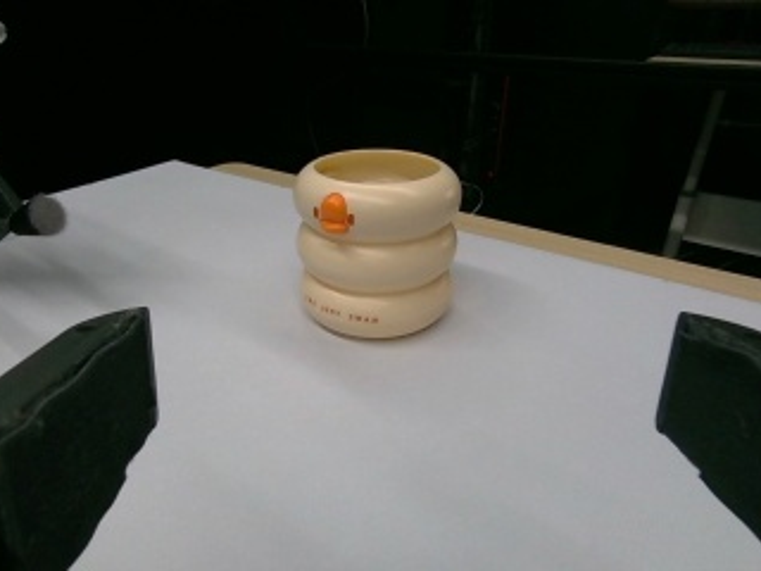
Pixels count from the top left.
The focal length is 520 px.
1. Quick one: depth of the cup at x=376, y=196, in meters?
0.276 meters
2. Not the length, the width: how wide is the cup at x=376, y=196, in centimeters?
9.5 centimeters
